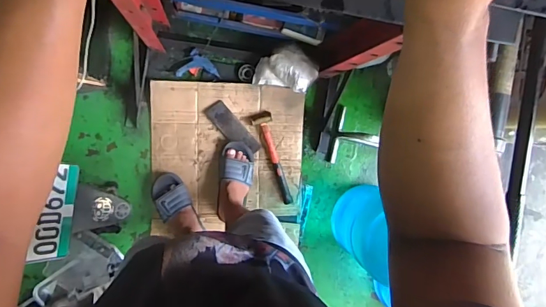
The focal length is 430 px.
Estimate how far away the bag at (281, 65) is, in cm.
140.2
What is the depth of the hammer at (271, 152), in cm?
145.2
